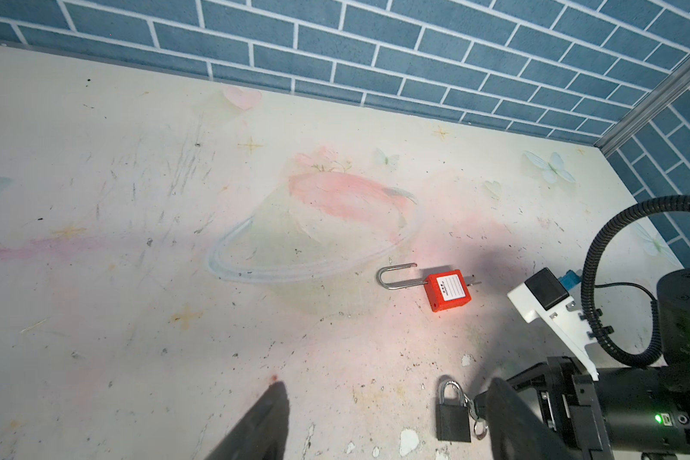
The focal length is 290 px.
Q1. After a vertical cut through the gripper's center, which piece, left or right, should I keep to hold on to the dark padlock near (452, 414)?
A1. right

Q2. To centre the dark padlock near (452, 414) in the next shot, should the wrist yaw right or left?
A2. right

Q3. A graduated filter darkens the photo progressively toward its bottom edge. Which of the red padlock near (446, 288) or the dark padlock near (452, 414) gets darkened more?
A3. the dark padlock

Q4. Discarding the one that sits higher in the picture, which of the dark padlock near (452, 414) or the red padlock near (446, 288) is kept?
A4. the dark padlock

